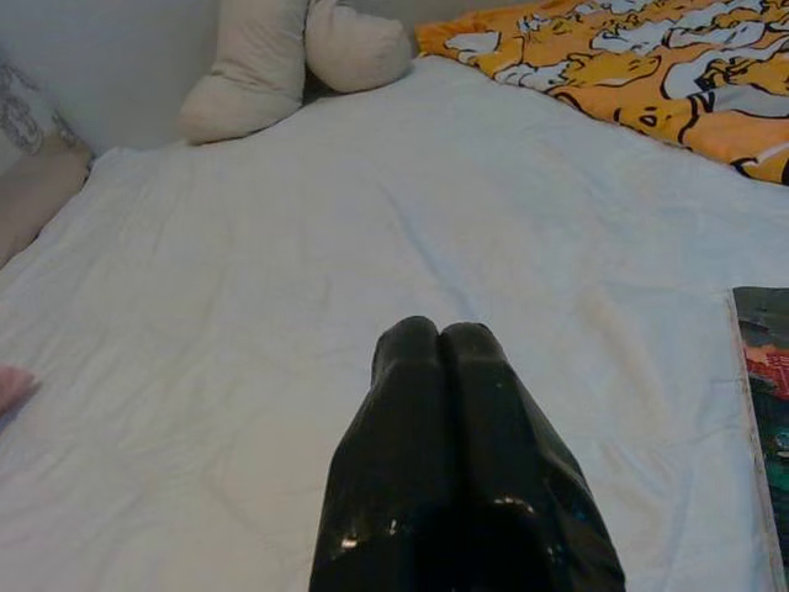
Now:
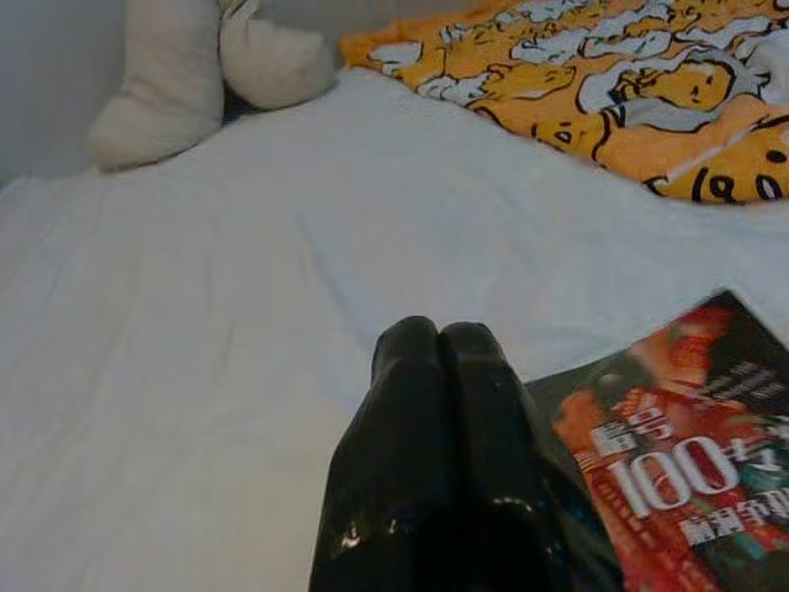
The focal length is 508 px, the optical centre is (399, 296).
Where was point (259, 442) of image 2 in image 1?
[363, 373]
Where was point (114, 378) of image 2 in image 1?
[222, 317]
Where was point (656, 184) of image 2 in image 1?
[744, 165]
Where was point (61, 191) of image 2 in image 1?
[153, 161]
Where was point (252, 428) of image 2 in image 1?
[355, 362]
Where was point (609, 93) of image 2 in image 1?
[696, 80]
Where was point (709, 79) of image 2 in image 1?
out of view
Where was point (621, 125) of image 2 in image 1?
[710, 110]
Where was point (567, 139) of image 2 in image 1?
[652, 123]
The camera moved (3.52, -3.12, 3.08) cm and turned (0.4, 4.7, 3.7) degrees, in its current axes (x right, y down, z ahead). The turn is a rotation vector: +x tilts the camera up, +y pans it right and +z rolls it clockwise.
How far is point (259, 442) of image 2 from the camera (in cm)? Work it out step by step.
Same point in image 1: (363, 373)
Lens distortion: small
Corrected for the turn = (363, 373) rotated by (-0.4, -4.7, -3.7) degrees = (326, 381)
Shift in x = 326 - 259 = 67 px
Pixels from centre = 326 - 399 = -73 px
Depth = (focal length · move right - pixels from centre · move ahead) / shift = (508 · 3.52 - (-73) · 3.08) / 67 = (1788.16 - (-224.84)) / 67 = 2013 / 67 = 30.0 cm
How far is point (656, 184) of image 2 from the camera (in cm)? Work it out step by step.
Same point in image 1: (744, 165)
Lens distortion: small
Corrected for the turn = (744, 165) rotated by (-0.4, -4.7, -3.7) degrees = (677, 156)
Shift in y = 156 - 184 = -28 px
Pixels from centre = 156 - 296 = -140 px
Depth = (focal length · move down - pixels from centre · move ahead) / shift = (508 · (-3.12) - (-140) · 3.08) / (-28) = (-1584.96 - (-431.2)) / (-28) = -1153.76 / (-28) = 41.2 cm
